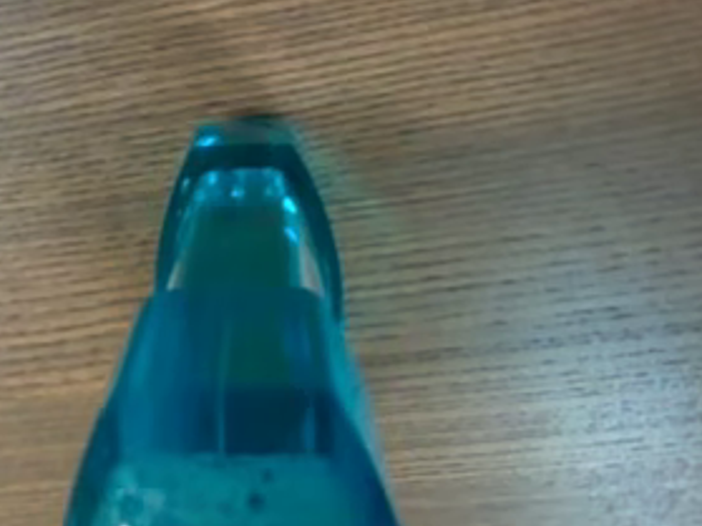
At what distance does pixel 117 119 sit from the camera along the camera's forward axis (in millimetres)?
188

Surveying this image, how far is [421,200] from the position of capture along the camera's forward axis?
0.20 m

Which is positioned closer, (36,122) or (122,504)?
(122,504)

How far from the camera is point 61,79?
0.600 feet

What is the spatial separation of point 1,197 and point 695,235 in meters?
0.17

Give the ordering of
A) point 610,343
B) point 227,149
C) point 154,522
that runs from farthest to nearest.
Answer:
point 610,343
point 227,149
point 154,522

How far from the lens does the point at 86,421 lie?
21.6 centimetres

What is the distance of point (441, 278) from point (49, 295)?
0.10m

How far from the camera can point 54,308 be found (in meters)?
0.20

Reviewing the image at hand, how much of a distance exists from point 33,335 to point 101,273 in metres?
0.03

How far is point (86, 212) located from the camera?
195mm

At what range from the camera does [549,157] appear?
0.660 ft

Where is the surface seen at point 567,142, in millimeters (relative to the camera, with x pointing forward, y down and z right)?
(200, -28, 50)

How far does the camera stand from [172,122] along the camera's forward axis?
0.621 ft

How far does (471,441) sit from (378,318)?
0.05 m

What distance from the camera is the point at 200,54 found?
184 millimetres

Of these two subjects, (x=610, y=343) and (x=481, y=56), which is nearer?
(x=481, y=56)

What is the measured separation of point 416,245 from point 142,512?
0.454 ft

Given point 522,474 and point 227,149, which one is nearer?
point 227,149

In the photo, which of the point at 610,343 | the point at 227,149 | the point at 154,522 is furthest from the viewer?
the point at 610,343

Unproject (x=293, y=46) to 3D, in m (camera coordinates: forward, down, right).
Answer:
(0.186, -0.049, -0.014)

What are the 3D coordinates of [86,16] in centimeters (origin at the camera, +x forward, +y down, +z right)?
(17.9, -5.5, -5.9)
